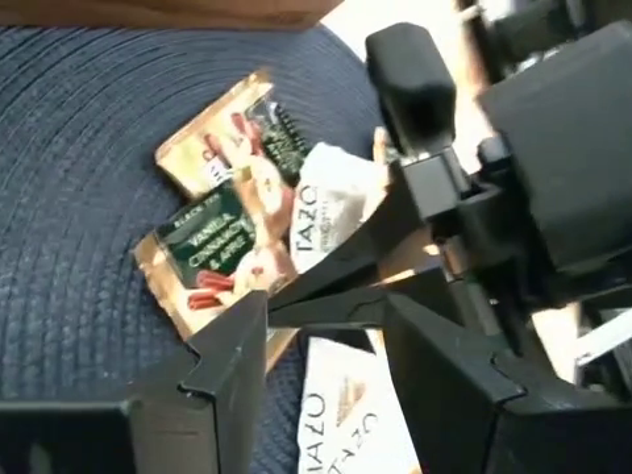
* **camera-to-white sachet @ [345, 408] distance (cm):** 20
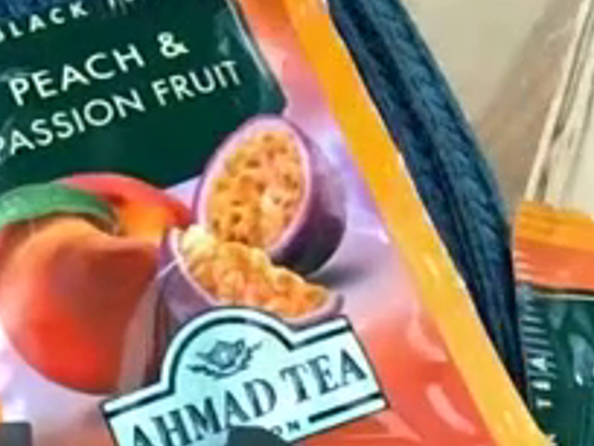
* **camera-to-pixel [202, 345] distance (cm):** 11
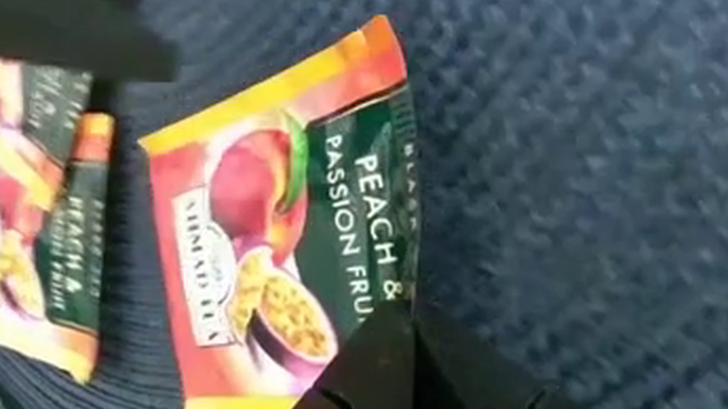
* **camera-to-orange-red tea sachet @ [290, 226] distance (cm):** 13
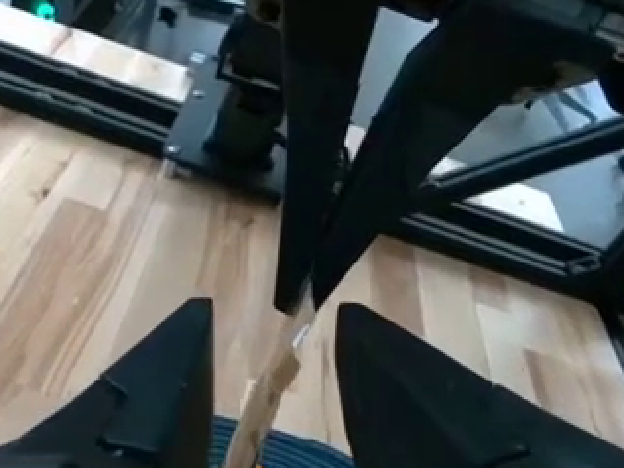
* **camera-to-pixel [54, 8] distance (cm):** 161
